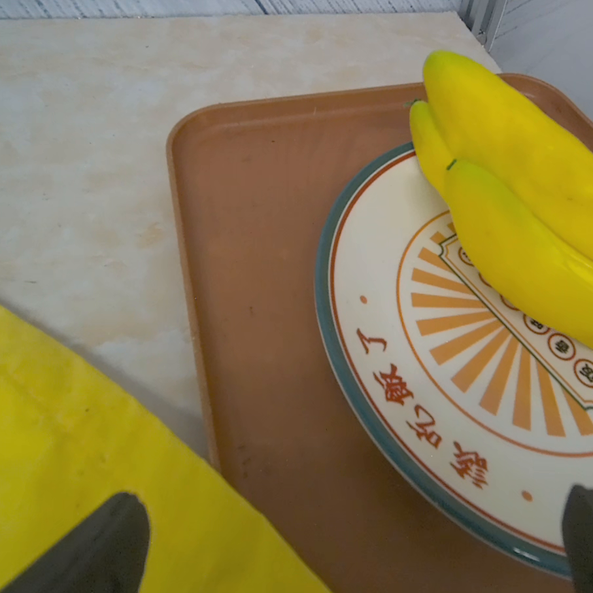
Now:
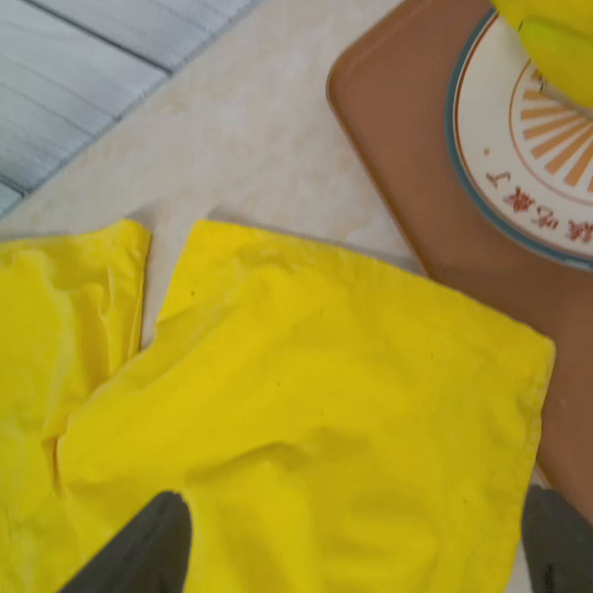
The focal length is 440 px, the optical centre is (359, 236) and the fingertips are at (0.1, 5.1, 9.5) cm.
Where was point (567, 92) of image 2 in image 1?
[480, 267]
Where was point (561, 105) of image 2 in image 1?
[462, 283]
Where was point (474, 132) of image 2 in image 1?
[352, 271]
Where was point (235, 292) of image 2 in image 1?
out of view
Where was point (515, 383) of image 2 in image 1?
out of view
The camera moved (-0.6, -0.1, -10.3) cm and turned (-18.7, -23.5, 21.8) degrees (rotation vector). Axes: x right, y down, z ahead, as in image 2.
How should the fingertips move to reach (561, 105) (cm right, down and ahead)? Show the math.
Same point in image 1: (462, 283)
Lens distortion: small
Without the rotation = (462, 283) rotated by (18.7, 23.5, -21.8) degrees = (675, 39)
Shift in x = 675 − 561 = 114 px
Pixels from centre = 675 − 359 = 316 px
Depth = (focal length × move right − pixels from centre × move ahead) ÷ shift = (440 × (-0.6) − 316 × (-10.3)) ÷ 114 = (-264 − (-3254.8)) ÷ 114 = 2990.8 ÷ 114 = 26.2 cm
Right of the camera ≈ 12.1 cm
Down from the camera ≈ -7.3 cm
From the fingertips = (right, down, depth) − fingertips = (12.1, -7.3, 26.2) − (0.1, 5.1, 9.5) = (12.0, -12.4, 16.7) cm
Between the fingers? no
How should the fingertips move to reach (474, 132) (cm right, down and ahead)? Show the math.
Same point in image 1: (352, 271)
Lens distortion: small
Without the rotation = (352, 271) rotated by (18.7, 23.5, -21.8) degrees = (528, 86)
Shift in x = 528 − 474 = 54 px
Pixels from centre = 528 − 359 = 169 px
Depth = (focal length × move right − pixels from centre × move ahead) ÷ shift = (440 × (-0.6) − 169 × (-10.3)) ÷ 54 = (-264 − (-1740.7)) ÷ 54 = 1476.7 ÷ 54 = 27.3 cm
Right of the camera ≈ 7.2 cm
Down from the camera ≈ -6.1 cm
From the fingertips = (right, down, depth) − fingertips = (7.2, -6.1, 27.3) − (0.1, 5.1, 9.5) = (7.1, -11.2, 17.8) cm
Between the fingers? no
